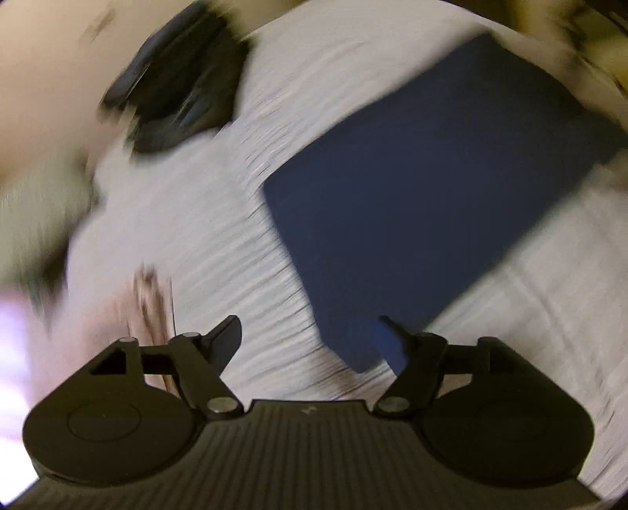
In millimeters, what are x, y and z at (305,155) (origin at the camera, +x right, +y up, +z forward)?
(-9, 125, 342)

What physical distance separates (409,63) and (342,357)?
1.275ft

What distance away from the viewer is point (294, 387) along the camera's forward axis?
244mm

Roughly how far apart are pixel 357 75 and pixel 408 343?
41.0 cm

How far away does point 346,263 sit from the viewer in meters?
0.262

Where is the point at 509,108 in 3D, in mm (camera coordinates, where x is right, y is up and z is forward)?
(213, 162, 233)

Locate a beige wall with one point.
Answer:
(51, 71)

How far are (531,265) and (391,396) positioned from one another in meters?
0.193

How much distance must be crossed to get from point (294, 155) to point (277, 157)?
0.031 meters

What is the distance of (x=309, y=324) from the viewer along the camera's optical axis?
26.2cm

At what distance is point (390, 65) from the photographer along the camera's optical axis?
348 millimetres

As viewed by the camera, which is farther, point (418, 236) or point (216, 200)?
point (216, 200)

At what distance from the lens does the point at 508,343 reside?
0.173 metres

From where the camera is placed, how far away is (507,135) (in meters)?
0.225

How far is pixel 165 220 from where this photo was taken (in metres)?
0.437

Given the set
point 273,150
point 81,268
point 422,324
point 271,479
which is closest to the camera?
point 271,479

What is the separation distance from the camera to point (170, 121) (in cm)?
50.3

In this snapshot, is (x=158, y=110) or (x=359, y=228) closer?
(x=359, y=228)
